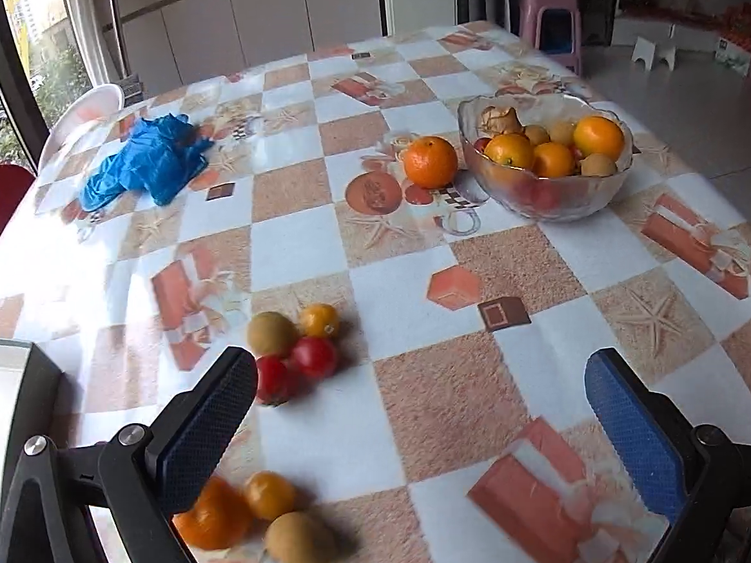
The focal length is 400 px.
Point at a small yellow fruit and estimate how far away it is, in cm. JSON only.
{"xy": [318, 320], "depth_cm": 19.5}
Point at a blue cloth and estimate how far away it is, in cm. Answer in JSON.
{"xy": [160, 157], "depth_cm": 31.2}
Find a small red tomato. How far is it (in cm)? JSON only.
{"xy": [314, 358], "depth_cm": 17.9}
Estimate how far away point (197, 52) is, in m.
1.273
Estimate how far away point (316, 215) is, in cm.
27.6
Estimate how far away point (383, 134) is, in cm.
35.1
